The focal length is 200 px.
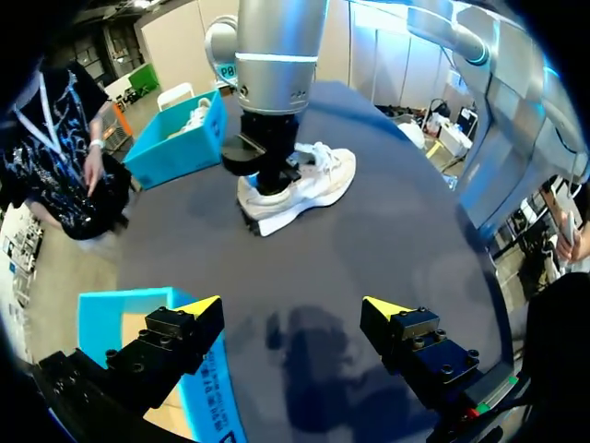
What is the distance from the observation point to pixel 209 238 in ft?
1.310

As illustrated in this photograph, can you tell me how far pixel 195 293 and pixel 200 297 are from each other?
0.014 m

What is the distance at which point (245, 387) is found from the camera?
23.9 cm

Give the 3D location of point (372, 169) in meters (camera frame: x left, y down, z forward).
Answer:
(-0.210, -0.150, 0.470)

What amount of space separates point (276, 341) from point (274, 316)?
4.4 centimetres

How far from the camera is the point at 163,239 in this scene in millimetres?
409

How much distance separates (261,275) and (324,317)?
13.7 centimetres

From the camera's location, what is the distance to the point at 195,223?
425mm

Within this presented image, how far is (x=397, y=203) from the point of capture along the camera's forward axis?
40.7cm

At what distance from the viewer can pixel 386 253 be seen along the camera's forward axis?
34.9cm

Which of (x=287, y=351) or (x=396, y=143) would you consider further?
(x=396, y=143)

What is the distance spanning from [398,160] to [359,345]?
490 millimetres

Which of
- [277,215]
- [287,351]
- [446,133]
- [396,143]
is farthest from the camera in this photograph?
[446,133]

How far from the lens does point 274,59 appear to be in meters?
0.146

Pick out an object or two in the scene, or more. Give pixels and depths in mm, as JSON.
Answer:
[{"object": "shoe", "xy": [317, 179], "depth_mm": 357}]

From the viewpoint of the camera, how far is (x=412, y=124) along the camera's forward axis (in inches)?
60.77

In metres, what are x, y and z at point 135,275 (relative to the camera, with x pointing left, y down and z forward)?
(0.400, 0.125, 0.361)

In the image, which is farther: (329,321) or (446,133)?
(446,133)
